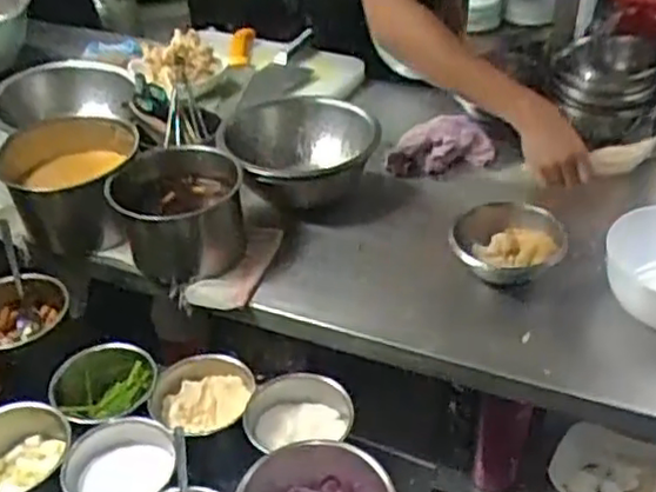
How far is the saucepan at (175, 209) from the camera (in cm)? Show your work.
Endpoints: (173, 146), (173, 289)
Real size ≈ 19.6 cm
Apparent size = 289 − 146 = 143 px
Focal length ≈ 760 px
Depth = focal length × real size / apparent size = 760 × 19.6 / 143 = 104.2 cm
